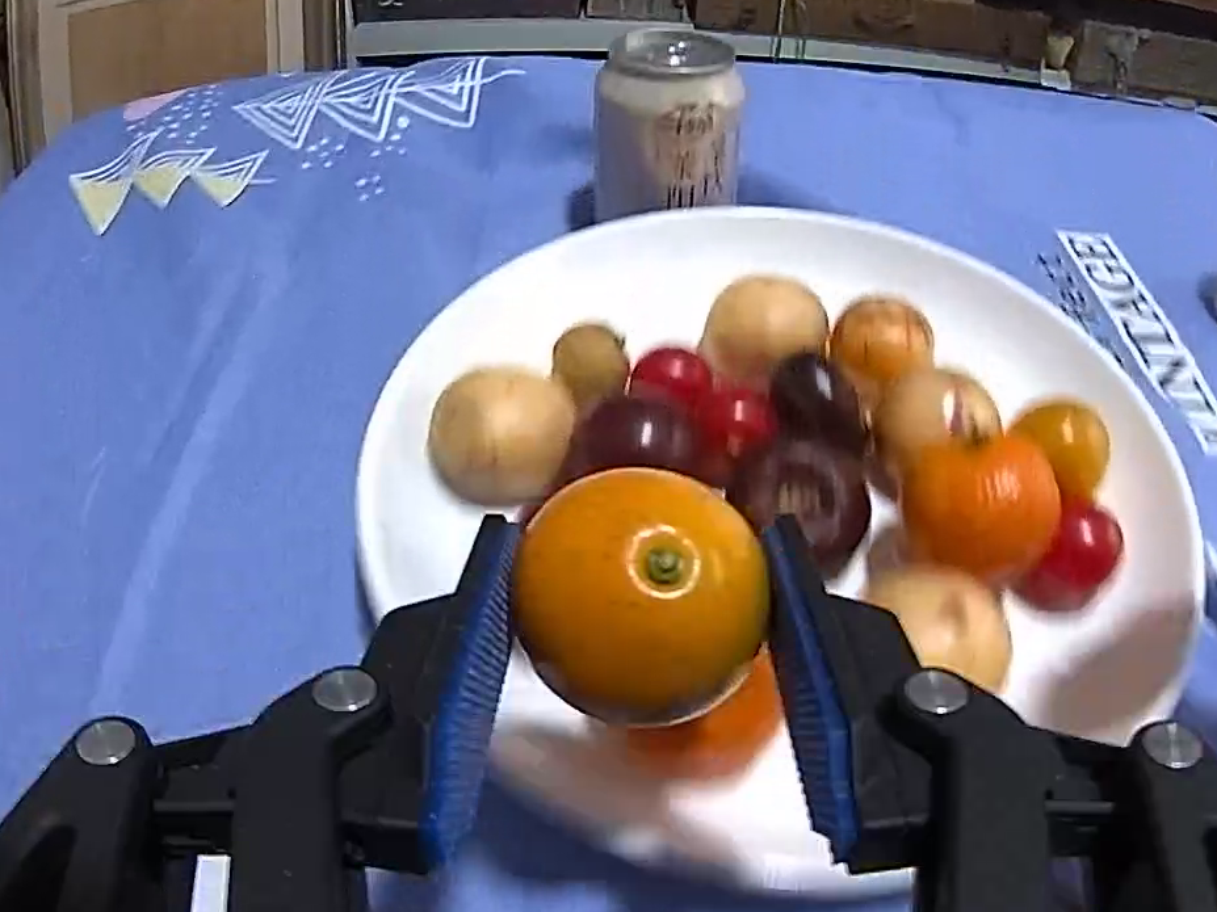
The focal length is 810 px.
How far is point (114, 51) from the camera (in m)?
1.05
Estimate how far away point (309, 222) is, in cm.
37.2
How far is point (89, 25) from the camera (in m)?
1.03
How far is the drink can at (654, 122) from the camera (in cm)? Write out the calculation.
True size ≈ 6.1 cm
Edges: (593, 122), (740, 124)
Apparent size = √((740 − 593)² + (124 − 122)²) = 147 px
Depth = focal length × true size / apparent size = 810 × 6.1 / 147 = 33.6 cm
